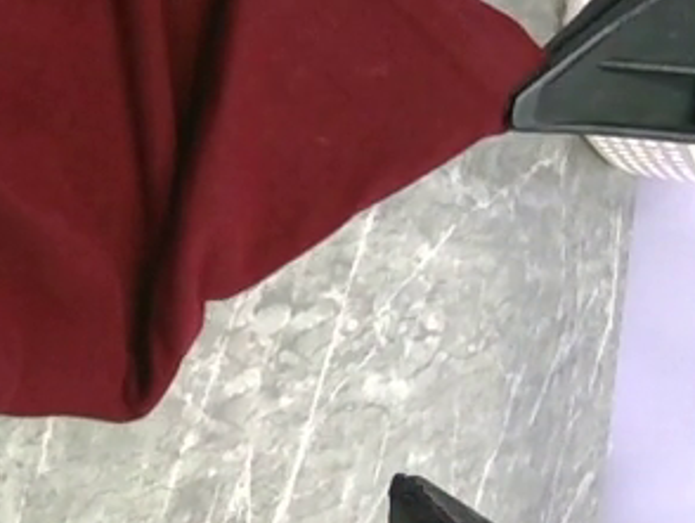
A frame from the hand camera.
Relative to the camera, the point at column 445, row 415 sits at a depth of 56.5cm.
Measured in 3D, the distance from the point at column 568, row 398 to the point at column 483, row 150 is 25.3cm.
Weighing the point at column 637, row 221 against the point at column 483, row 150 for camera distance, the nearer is the point at column 483, row 150.
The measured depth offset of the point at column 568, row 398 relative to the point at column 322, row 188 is 41.6cm.
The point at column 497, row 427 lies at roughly 63.4cm from the camera.
